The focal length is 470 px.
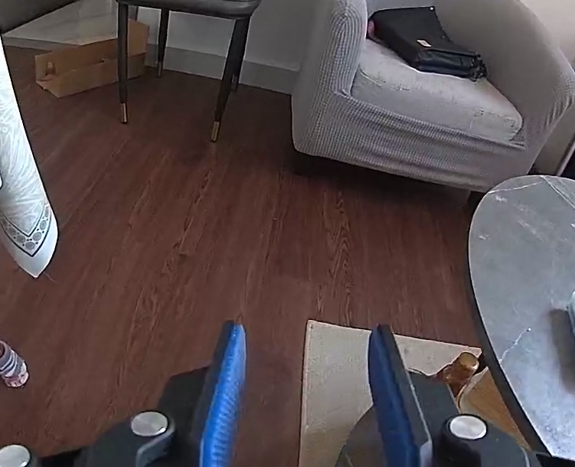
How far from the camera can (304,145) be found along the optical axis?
1224mm

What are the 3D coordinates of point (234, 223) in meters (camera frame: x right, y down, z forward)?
(-0.127, -0.025, 1.131)

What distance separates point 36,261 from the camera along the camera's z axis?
0.505m

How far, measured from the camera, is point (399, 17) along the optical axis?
1.340 metres

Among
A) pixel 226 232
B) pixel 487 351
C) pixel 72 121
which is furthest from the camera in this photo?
pixel 72 121

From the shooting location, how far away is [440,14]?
54.72 inches

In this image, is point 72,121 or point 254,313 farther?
point 72,121

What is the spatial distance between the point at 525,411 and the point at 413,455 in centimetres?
20.1

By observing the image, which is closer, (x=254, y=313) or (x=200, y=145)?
(x=254, y=313)

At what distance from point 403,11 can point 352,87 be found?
19.74 inches

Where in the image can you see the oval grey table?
(555, 239)

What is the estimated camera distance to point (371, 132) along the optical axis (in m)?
1.157

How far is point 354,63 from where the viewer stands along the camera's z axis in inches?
41.56

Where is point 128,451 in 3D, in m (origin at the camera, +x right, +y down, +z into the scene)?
(-0.030, 0.041, 0.077)

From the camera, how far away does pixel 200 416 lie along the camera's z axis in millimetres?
88

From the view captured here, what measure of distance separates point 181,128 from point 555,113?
43.36 inches

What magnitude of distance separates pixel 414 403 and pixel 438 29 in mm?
1515

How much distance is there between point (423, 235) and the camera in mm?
1248
